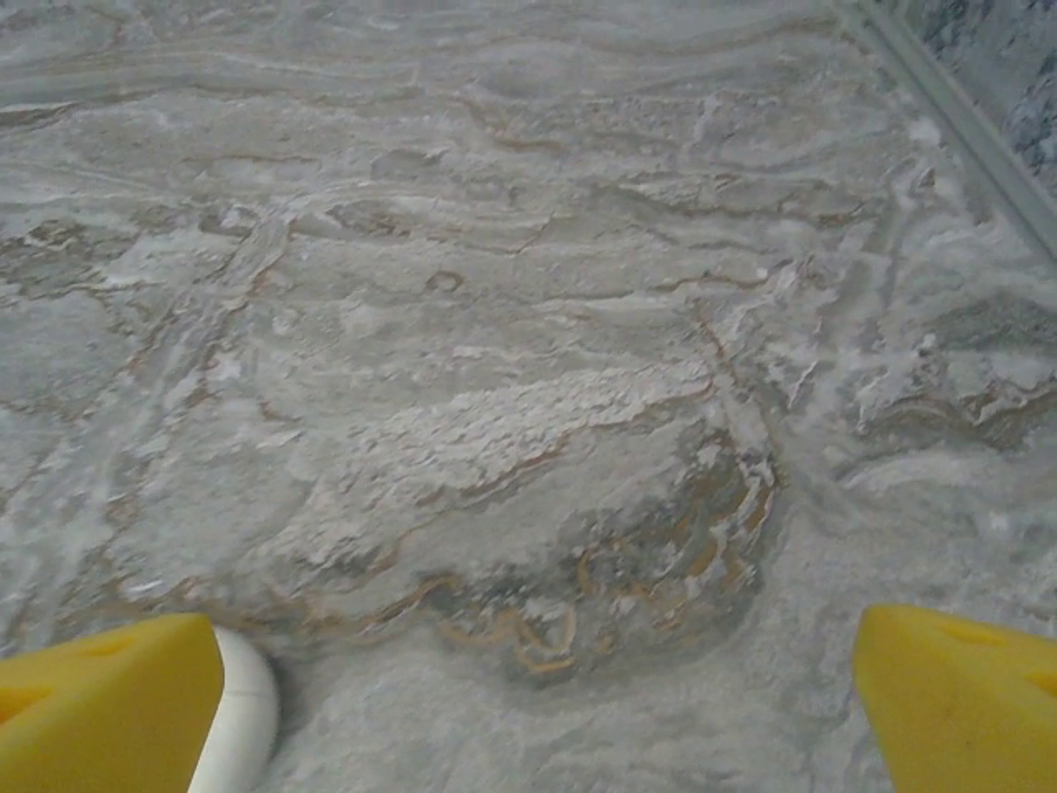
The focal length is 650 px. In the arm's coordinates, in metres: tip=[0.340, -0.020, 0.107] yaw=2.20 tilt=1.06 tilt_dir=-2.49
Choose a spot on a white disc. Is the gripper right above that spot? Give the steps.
White disc: pixel (236, 750)
Where the gripper would land: (550, 733)
Gap right in the image ≈ -0.074 m
Gap up in the image ≈ -0.005 m
Image right, in the arm's axes = (cos(yaw), sin(yaw)) = (cos(2.20), sin(2.20)) = (-0.589, 0.808)
Image up, in the arm's axes = (-sin(yaw), cos(yaw)) = (-0.808, -0.589)
Move = gap right · image right + gap up · image up = -0.074 · (-0.589, 0.808) + (-0.005) · (-0.808, -0.589) = (0.048, -0.057) m
Goal = tip + move = (0.340, -0.020) + (0.048, -0.057) = (0.388, -0.077) m
Distance to move = √(0.048² + (-0.057)²) = 0.075 m
Lined up (within 0.02 m)? 0.075 ≥ 0.02, so no
